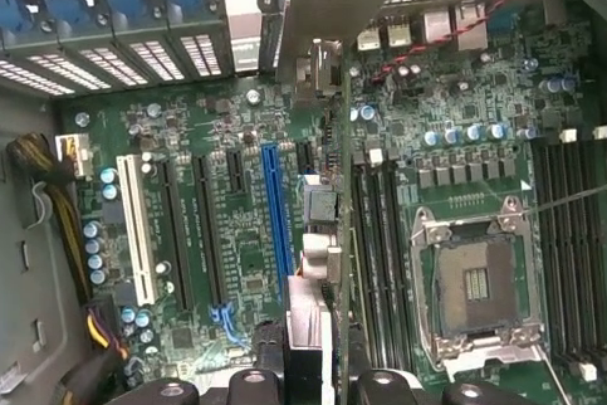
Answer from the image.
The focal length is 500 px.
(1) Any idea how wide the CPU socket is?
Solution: about 7.7cm
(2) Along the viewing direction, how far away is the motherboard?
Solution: about 29.7cm
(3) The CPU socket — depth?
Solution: about 30.5cm
